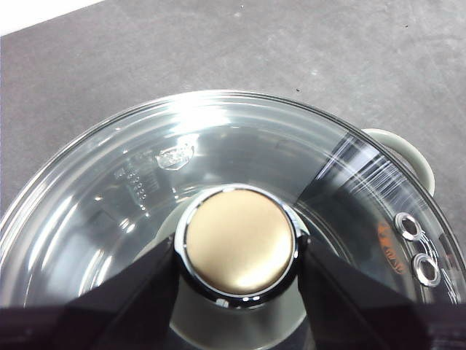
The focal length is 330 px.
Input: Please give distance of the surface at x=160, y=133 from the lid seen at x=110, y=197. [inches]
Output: The real-world distance between the surface at x=160, y=133 and the lid seen at x=110, y=197 is approximately 1.7 in.
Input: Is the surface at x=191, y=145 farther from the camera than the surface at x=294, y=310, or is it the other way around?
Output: Of the pair the surface at x=191, y=145 and the surface at x=294, y=310, the one farther out is the surface at x=191, y=145.
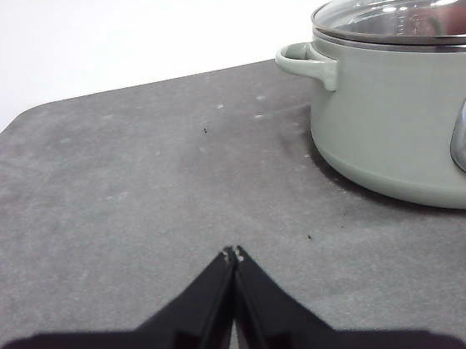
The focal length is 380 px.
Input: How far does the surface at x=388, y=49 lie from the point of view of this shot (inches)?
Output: The surface at x=388, y=49 has a depth from the camera of 10.3 in.
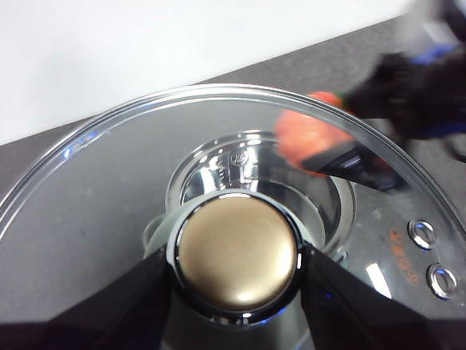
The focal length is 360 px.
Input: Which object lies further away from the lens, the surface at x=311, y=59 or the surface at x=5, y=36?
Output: Seen from the camera, of the surface at x=311, y=59 and the surface at x=5, y=36 the further one is the surface at x=311, y=59.
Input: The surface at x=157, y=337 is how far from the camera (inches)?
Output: Seen from the camera, the surface at x=157, y=337 lies at a depth of 4.2 in.
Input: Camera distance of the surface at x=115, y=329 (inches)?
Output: The surface at x=115, y=329 appears at a camera distance of 3.1 in.
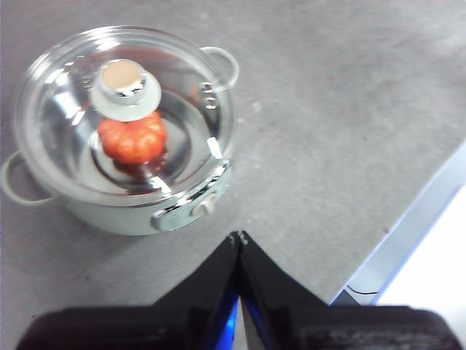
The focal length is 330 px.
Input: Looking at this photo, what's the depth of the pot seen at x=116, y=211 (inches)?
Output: The camera is separated from the pot seen at x=116, y=211 by 14.2 in.
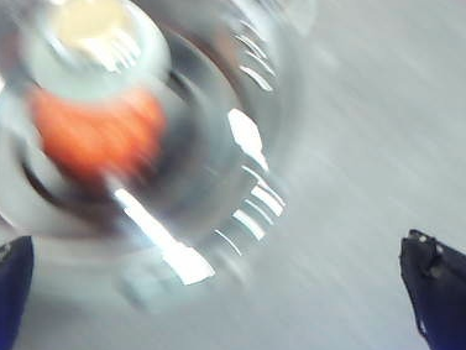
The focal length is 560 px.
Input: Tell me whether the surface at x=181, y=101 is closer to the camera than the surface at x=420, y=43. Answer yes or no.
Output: Yes.
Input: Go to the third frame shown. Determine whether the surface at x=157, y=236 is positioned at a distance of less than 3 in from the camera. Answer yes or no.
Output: No.
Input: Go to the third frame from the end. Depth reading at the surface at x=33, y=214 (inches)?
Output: The range from the camera to the surface at x=33, y=214 is 6.8 in.
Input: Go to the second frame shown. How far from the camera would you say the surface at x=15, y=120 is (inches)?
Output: Relative to the camera, the surface at x=15, y=120 sits at a depth of 28.0 in.
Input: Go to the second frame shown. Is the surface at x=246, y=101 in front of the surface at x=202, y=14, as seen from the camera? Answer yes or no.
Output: Yes.
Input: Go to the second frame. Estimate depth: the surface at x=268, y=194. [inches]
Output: Seen from the camera, the surface at x=268, y=194 lies at a depth of 14.8 in.
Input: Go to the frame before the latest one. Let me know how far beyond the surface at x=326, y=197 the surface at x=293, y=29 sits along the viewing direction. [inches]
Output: From the camera, the surface at x=293, y=29 is more distant than the surface at x=326, y=197 by 5.2 in.
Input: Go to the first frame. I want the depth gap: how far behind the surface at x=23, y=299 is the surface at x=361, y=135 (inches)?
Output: Taking the surface at x=23, y=299 as the reference, the surface at x=361, y=135 is farther away by 1.4 in.
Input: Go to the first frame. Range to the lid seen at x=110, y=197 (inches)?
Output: From the lens, the lid seen at x=110, y=197 is about 7.0 in away.
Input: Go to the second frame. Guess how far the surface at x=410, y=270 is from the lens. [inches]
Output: The distance between the camera and the surface at x=410, y=270 comes out to 10.6 in.
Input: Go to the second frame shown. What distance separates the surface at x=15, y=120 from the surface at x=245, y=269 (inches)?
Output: Measured in 3D, the distance from the surface at x=15, y=120 to the surface at x=245, y=269 is 29.1 in.
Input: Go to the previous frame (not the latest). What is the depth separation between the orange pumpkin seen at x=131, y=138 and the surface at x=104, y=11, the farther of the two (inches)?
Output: The camera's distance to the surface at x=104, y=11 is greater than its distance to the orange pumpkin seen at x=131, y=138 by 8.9 in.
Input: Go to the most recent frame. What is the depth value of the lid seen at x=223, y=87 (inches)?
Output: From the lens, the lid seen at x=223, y=87 is about 16.7 in away.
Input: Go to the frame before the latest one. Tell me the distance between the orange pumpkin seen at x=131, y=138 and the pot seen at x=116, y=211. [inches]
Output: From the orange pumpkin seen at x=131, y=138 to the pot seen at x=116, y=211 it is 3.4 in.
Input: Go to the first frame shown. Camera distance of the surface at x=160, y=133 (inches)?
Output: The surface at x=160, y=133 sits 7.3 in from the camera.
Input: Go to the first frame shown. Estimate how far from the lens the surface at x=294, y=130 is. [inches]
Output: The surface at x=294, y=130 sits 7.5 in from the camera.
